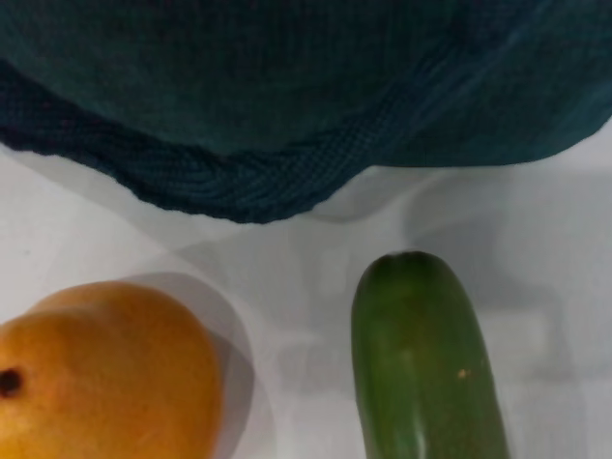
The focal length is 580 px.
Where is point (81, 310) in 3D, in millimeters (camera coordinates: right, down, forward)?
(-62, 22, 163)

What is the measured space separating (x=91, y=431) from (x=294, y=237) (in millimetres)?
116

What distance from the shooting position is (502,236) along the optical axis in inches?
9.24

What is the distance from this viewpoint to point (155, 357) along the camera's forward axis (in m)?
0.171

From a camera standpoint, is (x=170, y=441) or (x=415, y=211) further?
(x=415, y=211)

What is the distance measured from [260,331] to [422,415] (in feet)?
0.272

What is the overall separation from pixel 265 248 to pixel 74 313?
0.301 feet

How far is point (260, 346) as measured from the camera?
0.230 metres

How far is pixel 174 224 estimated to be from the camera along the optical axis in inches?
9.38

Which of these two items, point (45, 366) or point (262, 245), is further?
point (262, 245)

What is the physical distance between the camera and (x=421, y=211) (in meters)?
0.237

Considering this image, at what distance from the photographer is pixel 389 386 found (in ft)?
0.568

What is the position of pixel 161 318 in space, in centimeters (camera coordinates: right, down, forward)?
(-4.6, 2.8, 18.7)

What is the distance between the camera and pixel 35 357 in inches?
5.43

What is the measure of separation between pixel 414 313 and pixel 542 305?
81mm

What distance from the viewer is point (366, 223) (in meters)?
0.238

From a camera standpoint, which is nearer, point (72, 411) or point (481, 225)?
point (72, 411)

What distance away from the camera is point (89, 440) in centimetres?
14.1

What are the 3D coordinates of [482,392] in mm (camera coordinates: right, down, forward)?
(52, 48, 174)

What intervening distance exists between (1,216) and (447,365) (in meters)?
0.183

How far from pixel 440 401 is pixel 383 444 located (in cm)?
2.1
